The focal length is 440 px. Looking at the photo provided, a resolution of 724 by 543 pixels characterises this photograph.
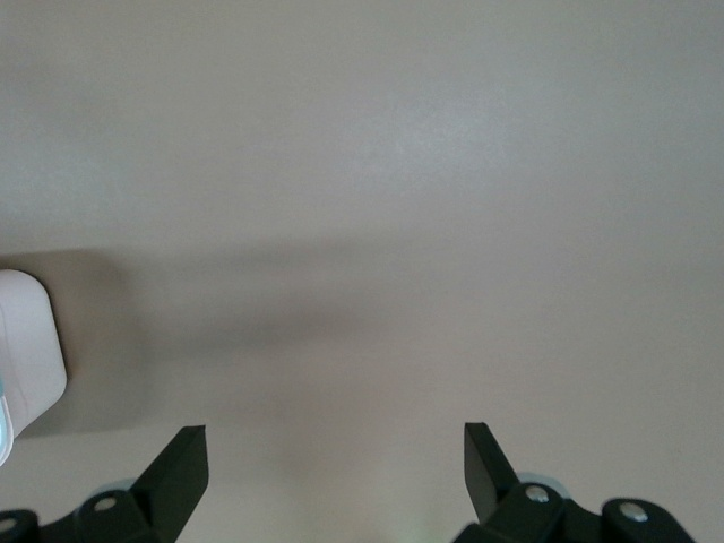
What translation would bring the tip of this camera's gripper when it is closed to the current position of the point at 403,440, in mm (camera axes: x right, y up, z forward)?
(66, -180, 461)

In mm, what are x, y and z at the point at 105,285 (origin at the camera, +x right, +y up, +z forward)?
(-350, -17, 587)

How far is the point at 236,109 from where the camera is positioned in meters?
0.541

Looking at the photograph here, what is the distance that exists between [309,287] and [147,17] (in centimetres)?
38.3

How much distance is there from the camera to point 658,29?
0.516m

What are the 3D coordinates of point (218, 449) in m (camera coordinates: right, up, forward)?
(-0.211, -0.256, 0.632)

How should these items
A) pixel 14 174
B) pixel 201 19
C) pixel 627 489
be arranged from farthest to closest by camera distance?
pixel 627 489
pixel 14 174
pixel 201 19

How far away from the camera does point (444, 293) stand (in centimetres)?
58.3

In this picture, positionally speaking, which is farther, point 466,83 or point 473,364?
point 473,364

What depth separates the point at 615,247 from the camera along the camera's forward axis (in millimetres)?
567

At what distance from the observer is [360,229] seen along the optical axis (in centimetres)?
56.8

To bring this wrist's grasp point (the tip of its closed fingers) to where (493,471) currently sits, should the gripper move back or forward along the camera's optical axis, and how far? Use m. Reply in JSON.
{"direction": "back", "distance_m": 0.046}

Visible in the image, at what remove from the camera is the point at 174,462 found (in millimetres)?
131

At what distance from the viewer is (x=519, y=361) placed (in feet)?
1.967

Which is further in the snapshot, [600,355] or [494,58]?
[600,355]

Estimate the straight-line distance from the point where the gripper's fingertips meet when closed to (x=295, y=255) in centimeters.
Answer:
42.8

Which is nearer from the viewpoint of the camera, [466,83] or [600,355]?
[466,83]

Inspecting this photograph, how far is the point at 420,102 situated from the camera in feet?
1.760

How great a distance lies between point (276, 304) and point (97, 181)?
27.9 centimetres

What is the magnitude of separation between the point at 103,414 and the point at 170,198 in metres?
0.330

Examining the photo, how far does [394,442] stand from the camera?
62.6 centimetres

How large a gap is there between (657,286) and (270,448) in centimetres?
57.7

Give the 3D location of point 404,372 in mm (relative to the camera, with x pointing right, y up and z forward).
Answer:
(55, -137, 605)

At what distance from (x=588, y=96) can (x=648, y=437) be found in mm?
476

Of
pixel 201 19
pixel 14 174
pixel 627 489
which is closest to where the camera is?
pixel 201 19

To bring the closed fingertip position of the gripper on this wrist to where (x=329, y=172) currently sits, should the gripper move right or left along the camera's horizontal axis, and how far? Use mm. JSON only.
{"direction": "left", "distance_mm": 33}

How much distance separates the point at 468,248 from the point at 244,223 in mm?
293
